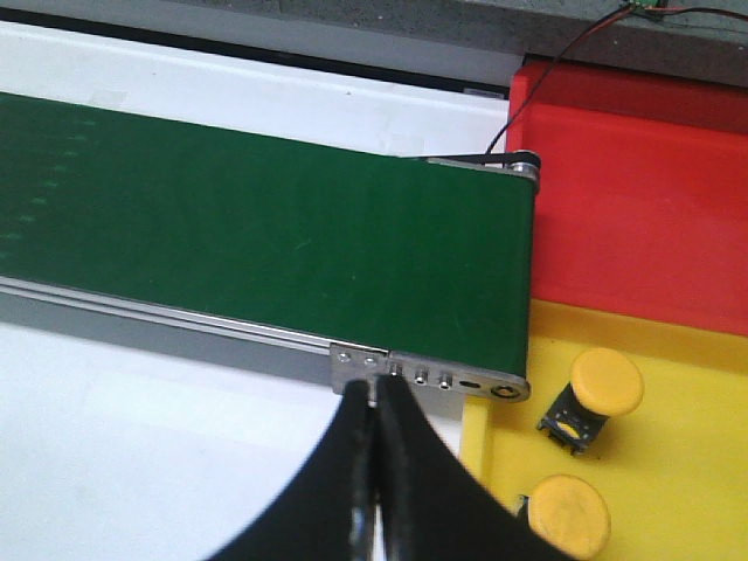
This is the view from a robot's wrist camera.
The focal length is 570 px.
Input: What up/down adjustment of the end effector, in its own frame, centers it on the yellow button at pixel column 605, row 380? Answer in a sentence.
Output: The up/down move of the end effector in its own frame that lines it up with the yellow button at pixel column 605, row 380 is 0.094m down.
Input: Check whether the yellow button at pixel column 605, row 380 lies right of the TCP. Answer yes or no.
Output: Yes
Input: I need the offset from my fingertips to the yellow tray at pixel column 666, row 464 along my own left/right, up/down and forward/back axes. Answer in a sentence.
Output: Along the gripper's own axes, the yellow tray is offset from the fingertips by 0.179m right, 0.170m down and 0.197m forward.
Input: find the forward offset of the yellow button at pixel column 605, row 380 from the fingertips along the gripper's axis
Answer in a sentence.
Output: For the fingertips to be even with the yellow button at pixel column 605, row 380, the arm must advance 0.170m.
